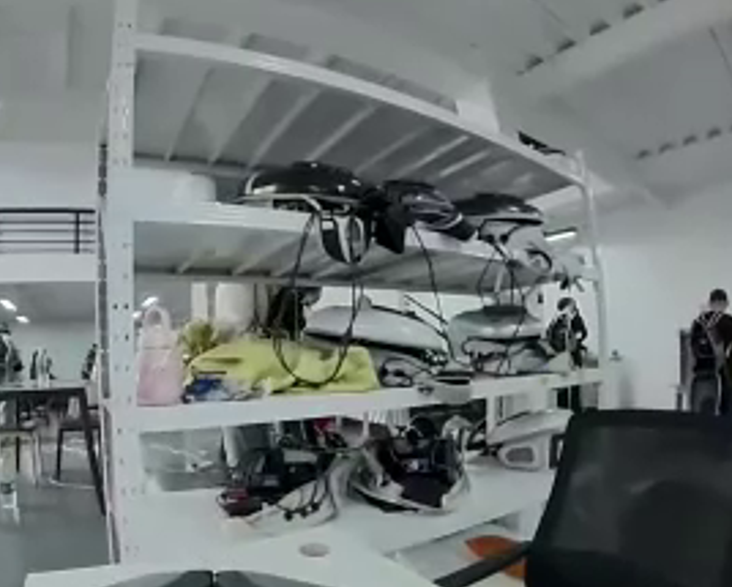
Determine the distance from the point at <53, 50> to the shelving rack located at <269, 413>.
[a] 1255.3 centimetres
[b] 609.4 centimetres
[b]
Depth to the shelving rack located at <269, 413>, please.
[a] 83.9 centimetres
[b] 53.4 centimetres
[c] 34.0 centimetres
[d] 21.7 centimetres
[a]
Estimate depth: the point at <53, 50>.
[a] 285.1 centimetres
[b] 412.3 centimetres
[b]
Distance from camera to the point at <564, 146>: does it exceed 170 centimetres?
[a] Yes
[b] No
[a]
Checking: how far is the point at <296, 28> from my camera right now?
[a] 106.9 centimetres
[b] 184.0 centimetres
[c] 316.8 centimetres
[b]
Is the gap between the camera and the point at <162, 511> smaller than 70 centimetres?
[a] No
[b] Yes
[a]
